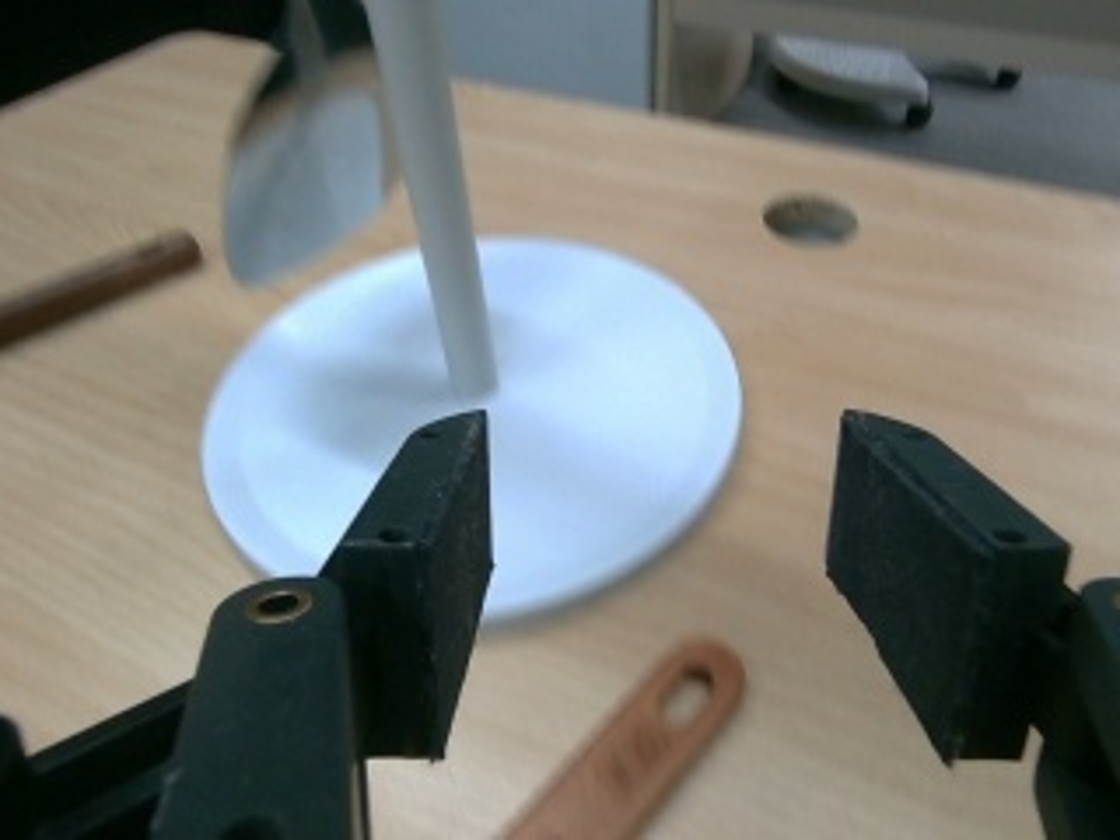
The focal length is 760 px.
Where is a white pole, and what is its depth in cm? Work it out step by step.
Pixel: (414, 117)
Edges: (412, 200), (467, 192)
Size in pixels = √((467 - 412)² + (200 - 192)²) = 56 px
Real size ≈ 1.7 cm
Depth = focal length × real size / size in pixels = 760 × 1.7 / 56 = 23.1 cm
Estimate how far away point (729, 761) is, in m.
0.21
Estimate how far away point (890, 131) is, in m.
1.72
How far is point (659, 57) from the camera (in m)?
1.43
